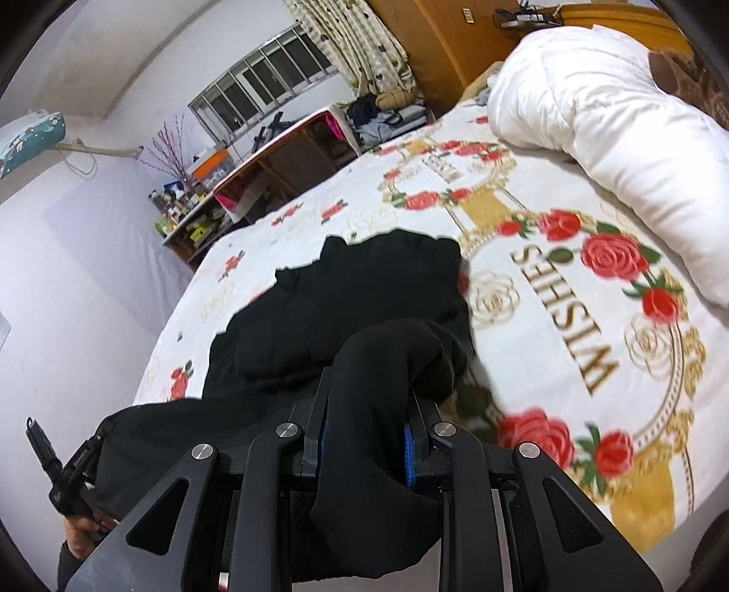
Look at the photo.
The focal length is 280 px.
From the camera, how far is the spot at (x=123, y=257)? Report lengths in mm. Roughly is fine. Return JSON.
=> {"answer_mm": 1323}
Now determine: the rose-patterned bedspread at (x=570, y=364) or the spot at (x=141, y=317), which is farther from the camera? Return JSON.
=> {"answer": "spot at (x=141, y=317)"}
